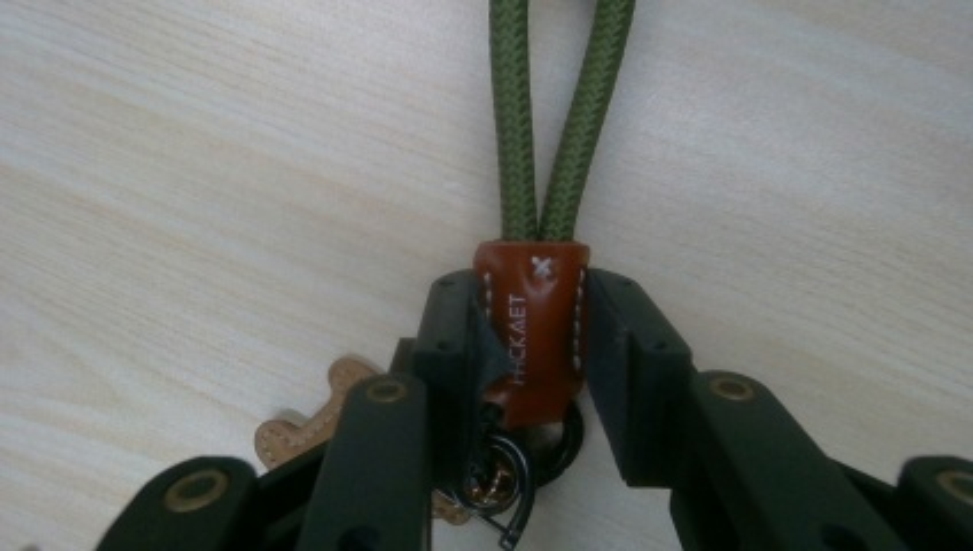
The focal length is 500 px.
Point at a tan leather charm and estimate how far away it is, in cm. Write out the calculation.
Position in the image: (528, 269)
Edge pixels: (531, 242), (531, 423)
Apparent span = 423 - 242 = 181 px
Actual span ≈ 3.5 cm
Distance from the camera = focal length × actual span / apparent span = 500 × 3.5 / 181 = 9.7 cm
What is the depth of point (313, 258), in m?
0.122
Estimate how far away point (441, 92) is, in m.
0.116
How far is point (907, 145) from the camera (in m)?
0.111
